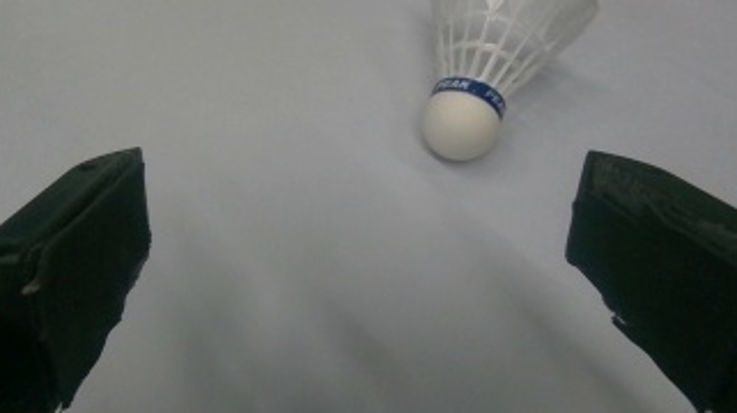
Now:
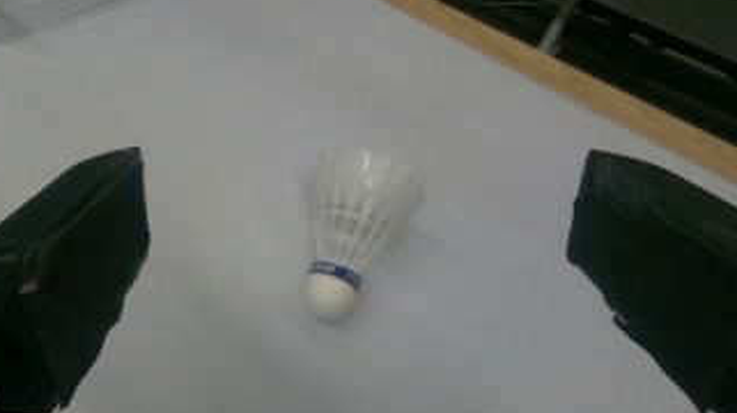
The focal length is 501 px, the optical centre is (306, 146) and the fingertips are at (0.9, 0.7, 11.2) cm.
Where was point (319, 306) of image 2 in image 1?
[444, 140]
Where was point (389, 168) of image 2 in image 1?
out of view
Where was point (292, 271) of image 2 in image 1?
[404, 108]
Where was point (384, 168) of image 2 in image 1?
out of view
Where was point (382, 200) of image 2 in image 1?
out of view
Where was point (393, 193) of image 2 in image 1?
out of view
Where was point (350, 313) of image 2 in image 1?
[488, 148]
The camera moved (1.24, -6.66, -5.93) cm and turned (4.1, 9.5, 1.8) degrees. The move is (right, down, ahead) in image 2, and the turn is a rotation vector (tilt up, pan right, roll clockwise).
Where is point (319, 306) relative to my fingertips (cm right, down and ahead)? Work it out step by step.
In image 1: (444, 140)
Lens distortion: small
With the camera's turn undone = (444, 140) rotated by (-4.1, -9.5, -1.8) degrees = (358, 173)
Shift in y = 173 - 306 = -133 px
Pixels from centre = 173 - 146 = 27 px
Depth = (focal length × move down - pixels from centre × move ahead) / shift = (501 × (-6.66) - 27 × (-5.93)) / (-133) = (-3336.66 - (-160.11)) / (-133) = -3176.55 / (-133) = 23.9 cm
Right of the camera = (x - centre x) × depth / focal length = (319 - 306) × 23.9 / 501 = 0.6 cm
Down from the camera = (y - centre y) × depth / focal length = (306 - 146) × 23.9 / 501 = 7.6 cm
Offset = (right, down, depth) - fingertips = (0.6, 7.6, 23.9) - (0.9, 0.7, 11.2) = (-0.3, 6.9, 12.7) cm
Between the fingers? no
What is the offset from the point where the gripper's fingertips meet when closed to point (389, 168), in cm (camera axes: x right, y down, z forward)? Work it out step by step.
In image 1: out of view, so can't triangulate
Depth ≈ 24.5 cm
Right of the camera = (x - centre x) × depth / focal length = (389 - 306) × 24.5 / 501 = 4.1 cm
Down from the camera = (y - centre y) × depth / focal length = (168 - 146) × 24.5 / 501 = 1.1 cm
Offset = (right, down, depth) - fingertips = (4.1, 1.1, 24.5) - (0.9, 0.7, 11.2) = (3.2, 0.4, 13.3) cm
Between the fingers? no
